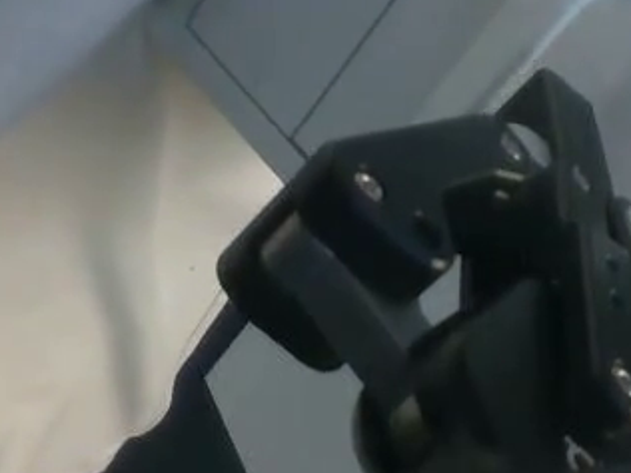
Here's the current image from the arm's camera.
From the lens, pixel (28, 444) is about 89.5 centimeters away.
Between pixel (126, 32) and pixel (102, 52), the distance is 1.4 centimeters.
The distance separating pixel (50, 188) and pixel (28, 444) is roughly 32.4 centimeters.
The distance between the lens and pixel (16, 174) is 60.5 centimeters.
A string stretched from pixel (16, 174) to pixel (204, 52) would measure 11.6 centimeters.
